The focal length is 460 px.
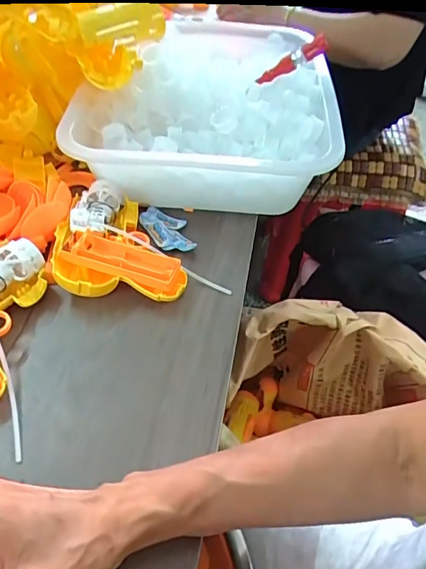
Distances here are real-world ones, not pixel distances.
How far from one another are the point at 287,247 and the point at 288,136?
63.2cm

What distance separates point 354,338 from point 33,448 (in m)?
0.49

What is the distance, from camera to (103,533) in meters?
0.25

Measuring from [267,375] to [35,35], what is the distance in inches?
26.28

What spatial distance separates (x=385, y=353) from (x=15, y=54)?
603 mm

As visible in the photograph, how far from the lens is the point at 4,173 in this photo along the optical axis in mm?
486

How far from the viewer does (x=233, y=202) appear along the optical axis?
50.0cm

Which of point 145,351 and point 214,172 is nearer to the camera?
point 145,351

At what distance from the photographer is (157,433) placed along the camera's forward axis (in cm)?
36.4

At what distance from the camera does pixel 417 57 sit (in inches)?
36.82

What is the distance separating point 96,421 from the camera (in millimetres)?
363

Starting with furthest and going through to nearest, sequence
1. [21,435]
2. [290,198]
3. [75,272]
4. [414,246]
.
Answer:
[414,246] > [290,198] > [75,272] > [21,435]

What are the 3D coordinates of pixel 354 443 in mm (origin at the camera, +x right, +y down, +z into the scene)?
(97, 109, 312)

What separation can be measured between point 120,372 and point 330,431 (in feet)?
0.58

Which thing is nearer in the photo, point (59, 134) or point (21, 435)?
point (21, 435)

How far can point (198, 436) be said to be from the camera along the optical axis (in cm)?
36.3

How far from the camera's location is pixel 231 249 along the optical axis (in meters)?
0.47

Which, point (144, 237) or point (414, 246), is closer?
point (144, 237)

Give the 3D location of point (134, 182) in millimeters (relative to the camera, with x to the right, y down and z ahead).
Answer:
(-82, -107, 481)

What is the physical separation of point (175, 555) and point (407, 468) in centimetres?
16.6

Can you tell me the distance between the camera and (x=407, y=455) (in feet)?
1.03

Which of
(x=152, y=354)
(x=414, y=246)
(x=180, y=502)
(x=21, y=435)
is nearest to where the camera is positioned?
(x=180, y=502)

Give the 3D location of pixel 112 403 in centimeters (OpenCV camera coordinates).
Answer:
(-8.3, 9.7, 37.3)
